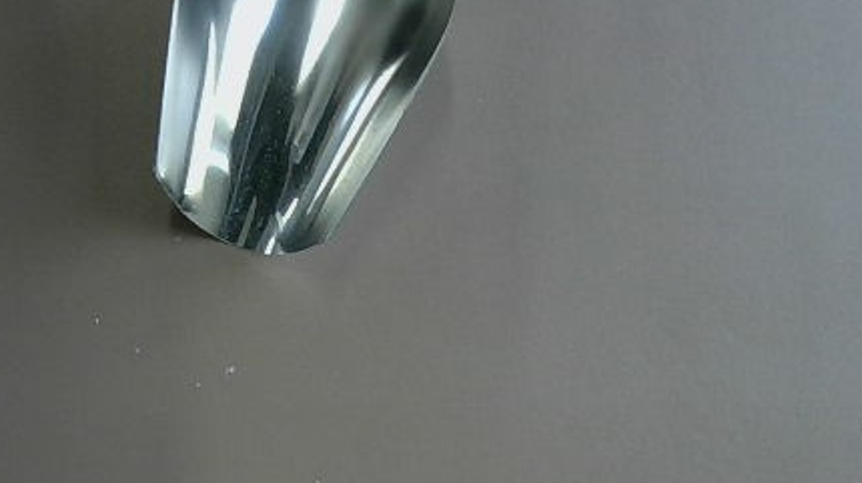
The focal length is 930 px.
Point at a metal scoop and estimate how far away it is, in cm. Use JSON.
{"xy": [299, 37], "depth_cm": 33.1}
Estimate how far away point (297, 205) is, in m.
0.34
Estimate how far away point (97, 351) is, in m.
0.35
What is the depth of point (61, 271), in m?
0.35
